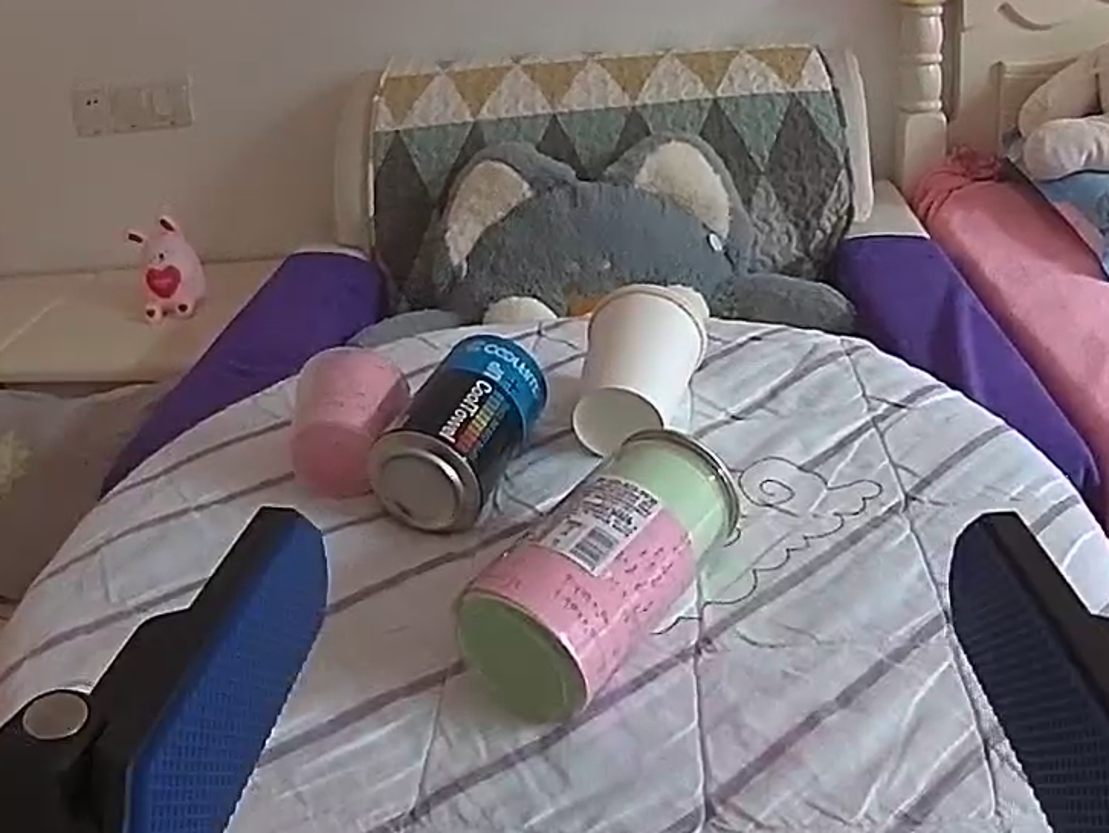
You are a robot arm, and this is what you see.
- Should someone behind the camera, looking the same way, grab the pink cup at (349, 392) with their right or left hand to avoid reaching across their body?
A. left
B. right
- A
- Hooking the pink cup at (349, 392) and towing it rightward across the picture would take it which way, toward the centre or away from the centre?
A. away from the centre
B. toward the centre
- B
